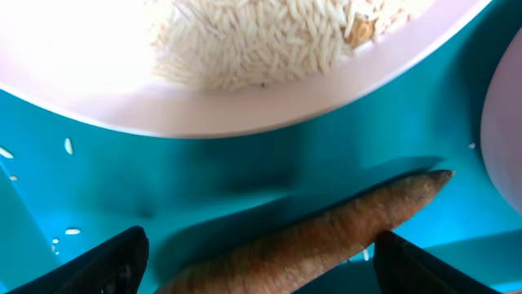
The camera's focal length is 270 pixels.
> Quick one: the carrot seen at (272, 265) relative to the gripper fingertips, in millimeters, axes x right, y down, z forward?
(5, 10, 3)
